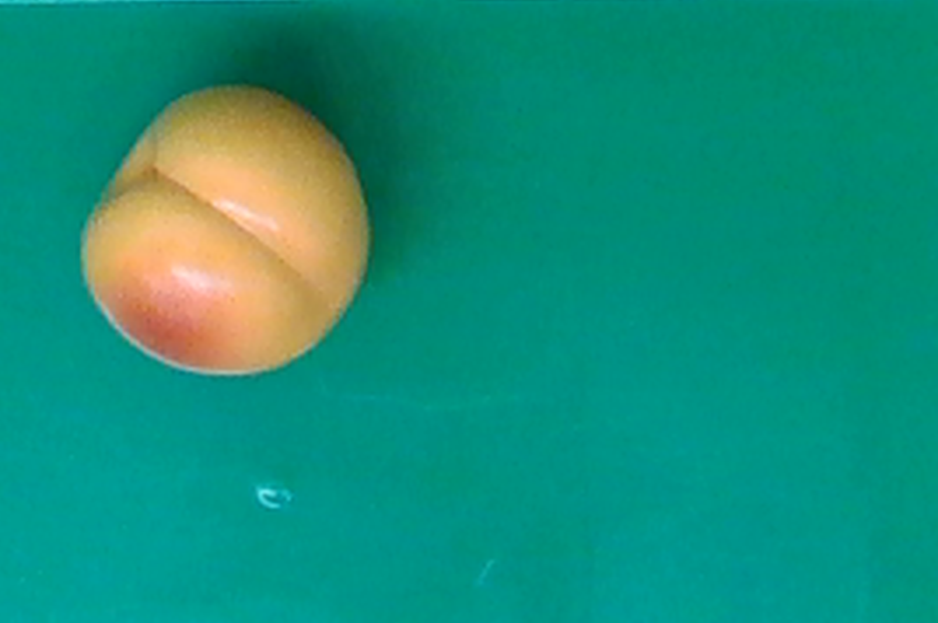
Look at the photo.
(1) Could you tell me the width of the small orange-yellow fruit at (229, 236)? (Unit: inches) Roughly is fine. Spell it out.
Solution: Two inches
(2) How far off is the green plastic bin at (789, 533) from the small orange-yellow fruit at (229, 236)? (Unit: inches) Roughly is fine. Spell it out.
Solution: Six inches
